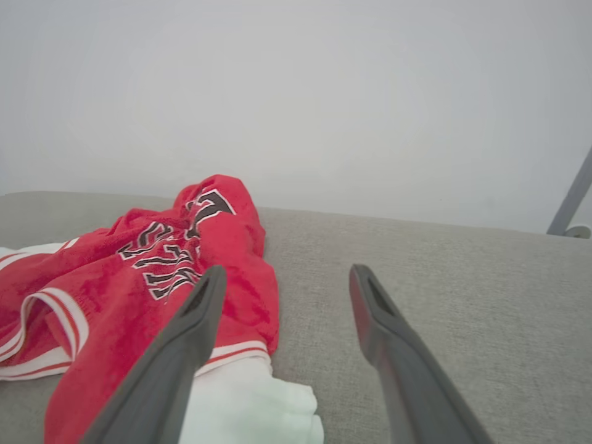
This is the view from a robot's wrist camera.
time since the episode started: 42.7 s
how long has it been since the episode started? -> 42.7 s
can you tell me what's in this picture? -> a crumpled red and white piece of clothing with lettering on it lies on a gray surface in front of a plain pale wall, with two dark gripper fingers in the foreground.
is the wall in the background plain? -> yes, it's plain
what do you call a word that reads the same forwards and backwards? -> it's called a palindrome.
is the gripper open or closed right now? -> it's open
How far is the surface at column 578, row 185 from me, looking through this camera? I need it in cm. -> 49.8 cm
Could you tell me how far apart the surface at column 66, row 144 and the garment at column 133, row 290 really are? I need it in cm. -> 55.1 cm
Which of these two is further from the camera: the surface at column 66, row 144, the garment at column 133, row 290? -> The surface at column 66, row 144
